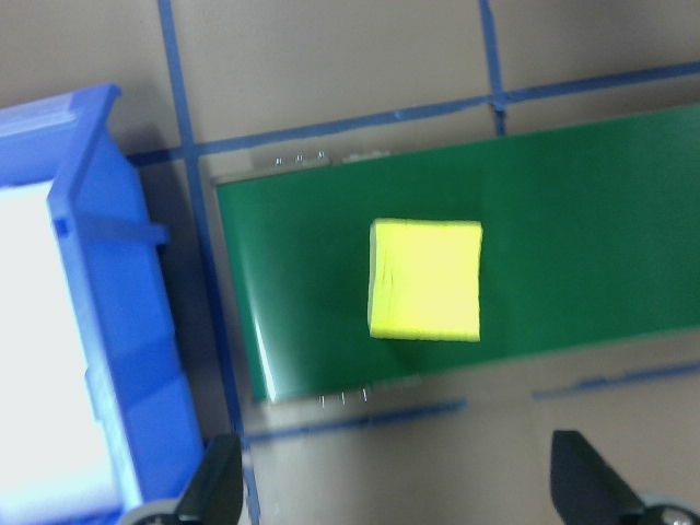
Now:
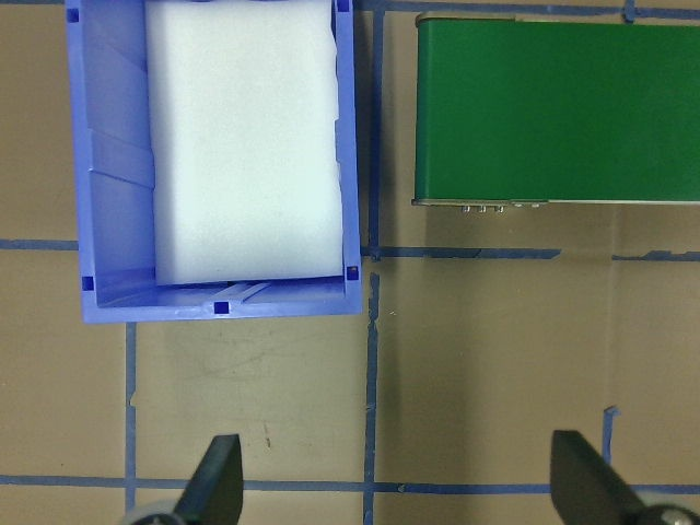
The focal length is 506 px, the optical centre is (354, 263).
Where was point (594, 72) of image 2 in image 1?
[442, 207]
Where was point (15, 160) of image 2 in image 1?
out of view
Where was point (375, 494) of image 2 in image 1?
out of view
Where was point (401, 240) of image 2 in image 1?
[271, 418]
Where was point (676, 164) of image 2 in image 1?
[570, 301]
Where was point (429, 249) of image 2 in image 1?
[306, 424]
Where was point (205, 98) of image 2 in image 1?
out of view
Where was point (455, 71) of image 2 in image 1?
[267, 239]
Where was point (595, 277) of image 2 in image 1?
[515, 422]
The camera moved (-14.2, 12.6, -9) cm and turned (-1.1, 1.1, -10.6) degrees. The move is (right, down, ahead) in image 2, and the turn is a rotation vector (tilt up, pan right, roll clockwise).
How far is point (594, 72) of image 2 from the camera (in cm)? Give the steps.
Same point in image 1: (442, 207)
Lens distortion: small
Without the rotation = (442, 207) rotated by (1.1, -1.1, 10.6) degrees = (442, 214)
Shift in x = 442 - 594 = -152 px
Pixels from centre = 442 - 354 = 88 px
Depth = (focal length · move right - pixels from centre · move ahead) / shift = (506 · (-14.2) - 88 · (-9)) / (-152) = (-7185.2 - (-792)) / (-152) = -6393.2 / (-152) = 42.1 cm
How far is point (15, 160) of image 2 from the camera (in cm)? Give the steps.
Same point in image 1: out of view, so can't triangulate
Depth by eye ≈ 49.6 cm
